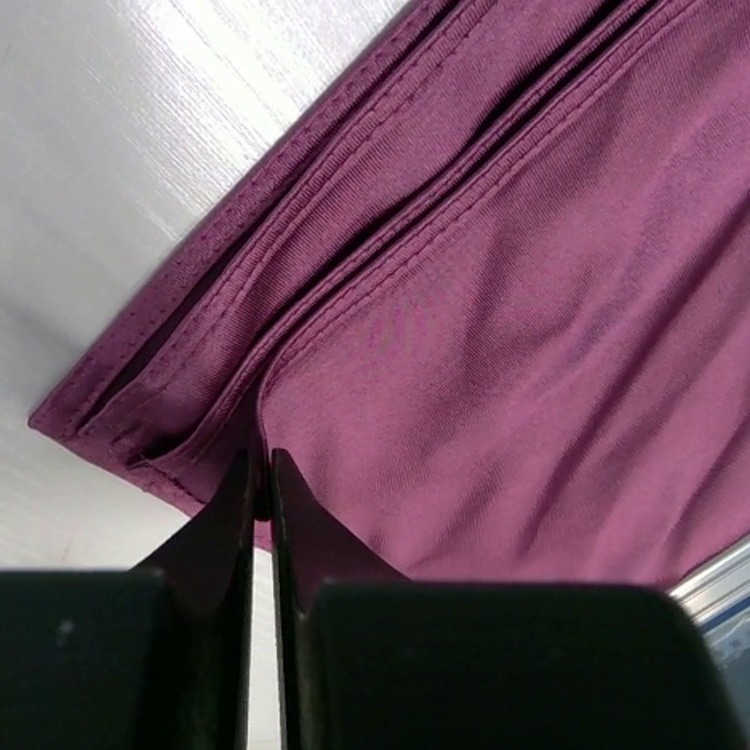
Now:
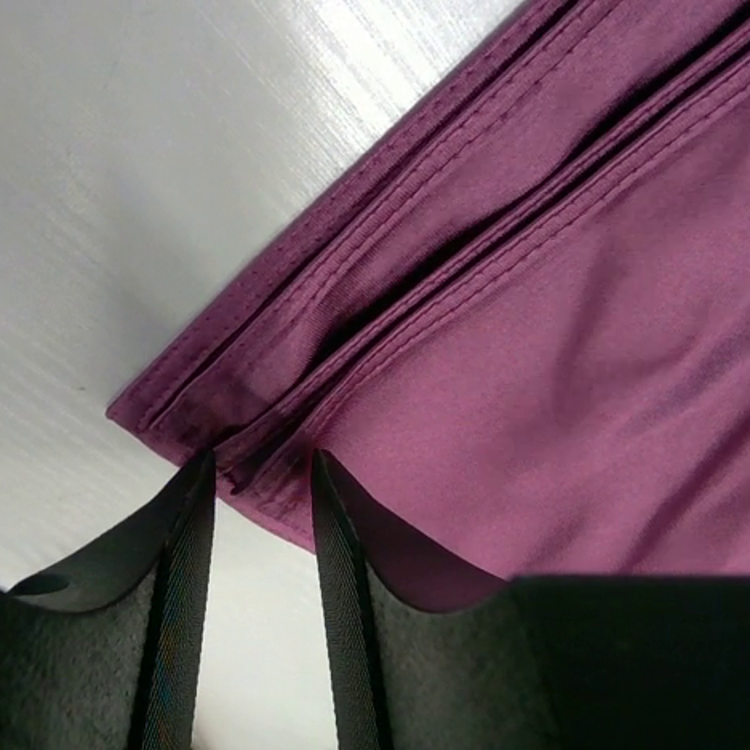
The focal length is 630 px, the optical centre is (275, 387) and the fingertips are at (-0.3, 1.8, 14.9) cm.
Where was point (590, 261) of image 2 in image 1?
[489, 242]
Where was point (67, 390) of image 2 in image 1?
out of view
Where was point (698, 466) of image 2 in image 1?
[588, 420]
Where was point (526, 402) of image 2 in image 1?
[441, 378]
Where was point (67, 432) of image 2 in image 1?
out of view
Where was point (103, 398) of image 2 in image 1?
[17, 409]
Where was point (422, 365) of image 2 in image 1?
[343, 350]
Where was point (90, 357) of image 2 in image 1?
out of view
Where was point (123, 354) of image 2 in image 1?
[32, 362]
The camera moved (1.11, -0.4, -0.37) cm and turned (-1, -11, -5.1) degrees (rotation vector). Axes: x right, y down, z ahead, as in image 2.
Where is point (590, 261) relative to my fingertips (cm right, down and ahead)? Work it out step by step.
Same point in image 1: (489, 242)
Lens distortion: small
Corrected for the turn = (489, 242) rotated by (1, 11, 5.1) degrees = (651, 244)
Parallax in x = 651 - 590 = 61 px
Pixels from centre = 651 - 275 = 376 px
Depth = (focal length · move right - pixels from centre · move ahead) / parallax = (630 · 1.11 - 376 · (-0.37)) / 61 = (699.3 - (-139.12)) / 61 = 838.42 / 61 = 13.7 cm
Right of the camera = (x - centre x) · depth / focal length = (590 - 275) · 13.7 / 630 = 6.8 cm
Down from the camera = (y - centre y) · depth / focal length = (261 - 387) · 13.7 / 630 = -2.7 cm
From the fingertips = (right, down, depth) - fingertips = (6.8, -2.7, 13.7) - (-0.3, 1.8, 14.9) = (7.1, -4.5, -1.2) cm
Between the fingers? no
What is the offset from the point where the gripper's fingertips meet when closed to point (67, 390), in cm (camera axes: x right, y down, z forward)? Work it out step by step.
Same point in image 1: out of view, so can't triangulate
Depth by eye ≈ 14.3 cm
Right of the camera = (x - centre x) · depth / focal length = (67 - 275) · 14.3 / 630 = -4.7 cm
Down from the camera = (y - centre y) · depth / focal length = (390 - 387) · 14.3 / 630 = 0.1 cm
From the fingertips = (right, down, depth) - fingertips = (-4.7, 0.1, 14.3) - (-0.3, 1.8, 14.9) = (-4.4, -1.7, -0.6) cm
Between the fingers? maybe
